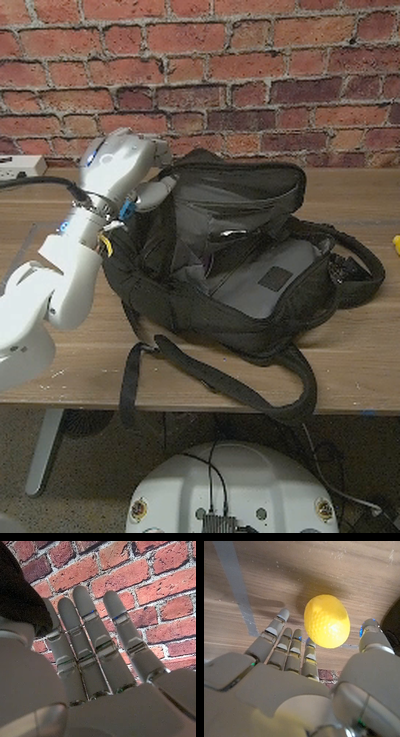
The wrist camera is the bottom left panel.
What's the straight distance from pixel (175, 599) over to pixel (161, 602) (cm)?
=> Close to 3.8 cm.
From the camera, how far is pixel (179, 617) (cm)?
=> About 56.2 cm.
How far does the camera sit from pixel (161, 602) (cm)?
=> The depth is 56.1 cm.
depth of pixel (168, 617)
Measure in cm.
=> About 57.1 cm.
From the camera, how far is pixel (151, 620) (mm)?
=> It's roughly 590 mm from the lens.
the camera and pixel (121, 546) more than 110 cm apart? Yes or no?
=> No
